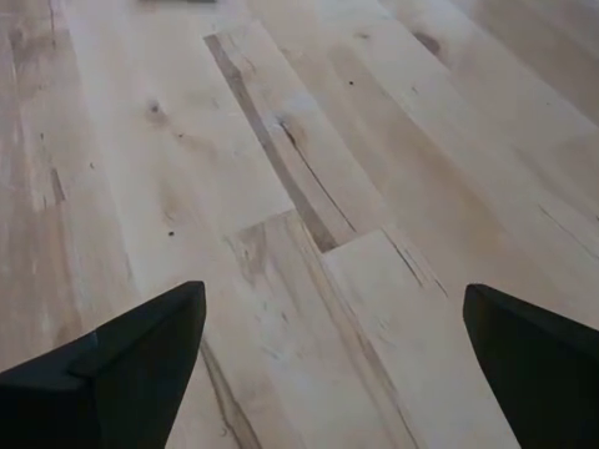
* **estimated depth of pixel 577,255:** 18.9 cm.
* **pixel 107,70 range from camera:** 28.3 cm.
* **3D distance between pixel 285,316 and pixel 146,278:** 7.2 cm.
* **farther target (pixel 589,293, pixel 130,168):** Pixel 130,168.
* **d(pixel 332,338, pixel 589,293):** 11.7 cm.
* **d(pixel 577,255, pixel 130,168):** 24.0 cm.
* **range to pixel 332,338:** 17.8 cm.
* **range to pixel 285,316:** 18.4 cm.
